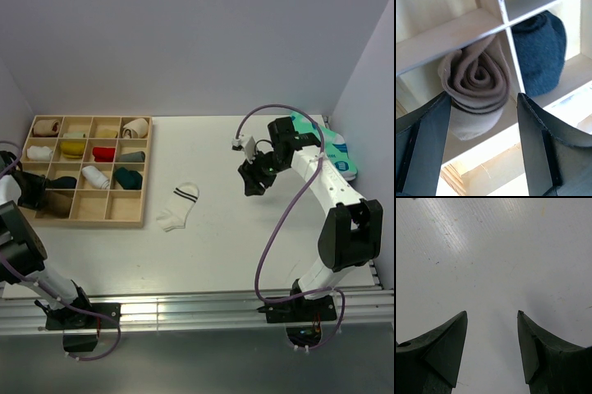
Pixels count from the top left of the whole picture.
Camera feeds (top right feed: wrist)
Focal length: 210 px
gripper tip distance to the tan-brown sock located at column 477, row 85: 1.0 cm
